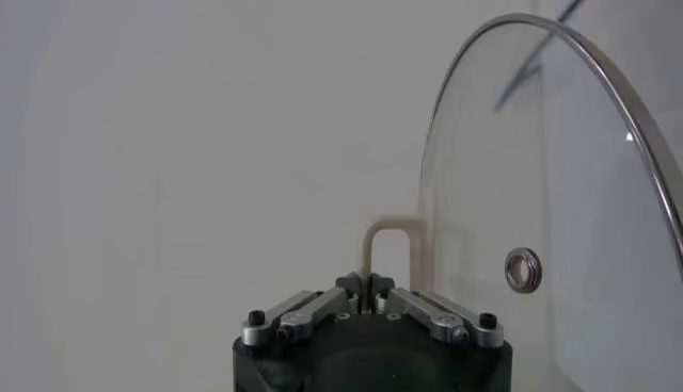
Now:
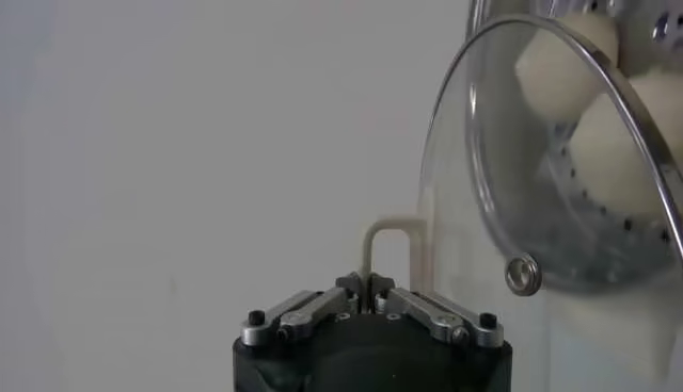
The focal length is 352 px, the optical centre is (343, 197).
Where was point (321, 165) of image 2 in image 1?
[302, 46]
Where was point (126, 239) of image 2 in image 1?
[110, 131]
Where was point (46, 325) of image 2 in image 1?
[33, 223]
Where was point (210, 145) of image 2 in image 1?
[190, 33]
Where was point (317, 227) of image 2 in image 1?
[301, 108]
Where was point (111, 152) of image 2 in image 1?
[93, 46]
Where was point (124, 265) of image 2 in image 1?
[108, 158]
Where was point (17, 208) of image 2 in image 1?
[1, 105]
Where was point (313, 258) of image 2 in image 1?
[298, 139]
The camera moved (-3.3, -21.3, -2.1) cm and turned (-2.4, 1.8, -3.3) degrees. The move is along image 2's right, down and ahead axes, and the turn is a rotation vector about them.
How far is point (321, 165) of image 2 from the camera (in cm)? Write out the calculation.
Match in image 1: (302, 46)
Lens distortion: small
Without the rotation = (302, 46) rotated by (2.4, -1.8, 3.3) degrees = (299, 25)
Parallax in y = 25 - 165 = -140 px
Pixels from centre = 25 - 197 = -172 px
Depth = (focal length × move down - pixels from centre × move ahead) / parallax = (352 × (-21.3) - (-172) × (-2.1)) / (-140) = (-7497.6 - 361.2) / (-140) = -7858.8 / (-140) = 56.1 cm
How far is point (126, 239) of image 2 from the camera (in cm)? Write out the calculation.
Match in image 1: (110, 131)
Lens distortion: small
Without the rotation = (110, 131) rotated by (2.4, -1.8, 3.3) degrees = (96, 100)
Parallax in y = 100 - 239 = -139 px
Pixels from centre = 100 - 197 = -97 px
Depth = (focal length × move down - pixels from centre × move ahead) / parallax = (352 × (-21.3) - (-97) × (-2.1)) / (-139) = (-7497.6 - 203.7) / (-139) = -7701.3 / (-139) = 55.4 cm
